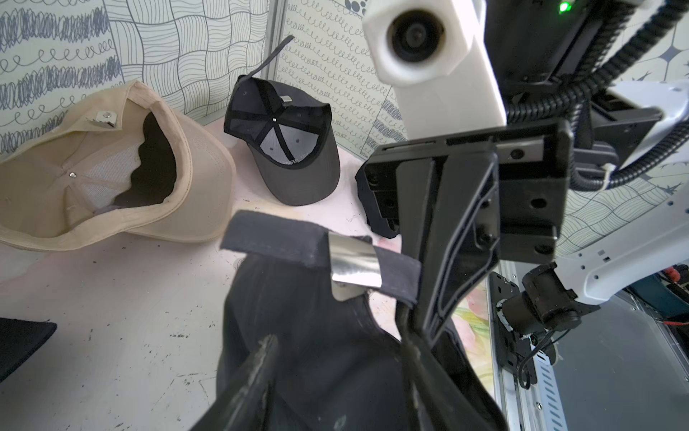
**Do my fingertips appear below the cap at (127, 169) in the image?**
Yes.

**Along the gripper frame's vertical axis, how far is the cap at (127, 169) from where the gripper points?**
Down 31 mm.

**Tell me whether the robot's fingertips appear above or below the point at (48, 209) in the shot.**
Below.

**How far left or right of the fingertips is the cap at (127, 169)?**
Left 332 mm.

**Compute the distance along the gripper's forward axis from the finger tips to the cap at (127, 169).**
302 mm.

